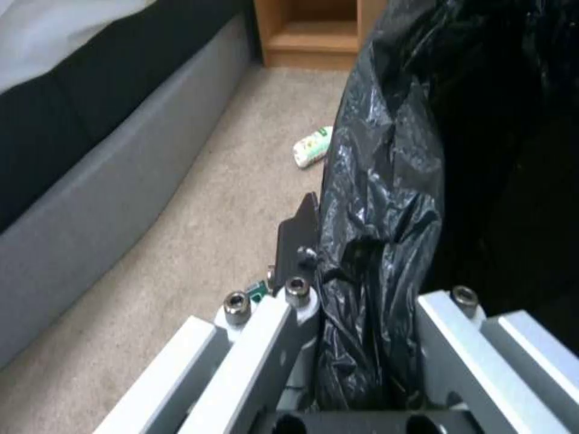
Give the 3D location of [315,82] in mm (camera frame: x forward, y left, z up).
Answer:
(985, -89, 345)

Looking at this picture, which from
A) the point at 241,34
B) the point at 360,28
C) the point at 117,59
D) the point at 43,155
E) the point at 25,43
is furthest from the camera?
the point at 241,34

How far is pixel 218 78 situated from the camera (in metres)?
0.906

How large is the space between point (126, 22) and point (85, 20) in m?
0.100

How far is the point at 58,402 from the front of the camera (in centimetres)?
47.3

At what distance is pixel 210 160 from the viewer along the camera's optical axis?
817mm

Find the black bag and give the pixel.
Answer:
(380, 241)

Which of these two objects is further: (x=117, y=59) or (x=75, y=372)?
(x=117, y=59)

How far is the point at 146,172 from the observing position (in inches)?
26.42

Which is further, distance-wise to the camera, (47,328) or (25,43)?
(47,328)

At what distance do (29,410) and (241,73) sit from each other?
0.901m

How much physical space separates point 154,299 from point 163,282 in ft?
0.103

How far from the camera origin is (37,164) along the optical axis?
0.506 m

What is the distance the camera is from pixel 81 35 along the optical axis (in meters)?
0.517

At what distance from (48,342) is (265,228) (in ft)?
1.449

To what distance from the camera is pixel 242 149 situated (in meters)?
0.820

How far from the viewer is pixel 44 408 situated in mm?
471

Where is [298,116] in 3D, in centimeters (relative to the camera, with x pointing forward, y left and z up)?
(88.0, -2.7, 23.2)
